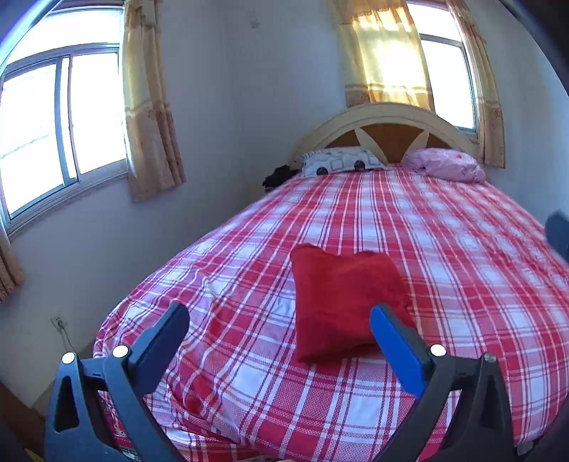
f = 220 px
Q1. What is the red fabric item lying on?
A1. On the plaid bed cover

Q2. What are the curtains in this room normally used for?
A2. They are used to cover the windows, blocking light and giving privacy.

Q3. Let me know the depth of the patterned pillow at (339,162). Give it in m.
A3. 1.335 metres

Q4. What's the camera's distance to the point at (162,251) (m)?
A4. 1.244 metres

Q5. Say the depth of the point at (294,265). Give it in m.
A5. 0.420 metres

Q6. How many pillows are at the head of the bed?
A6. There are two pillows at the head of the bed.

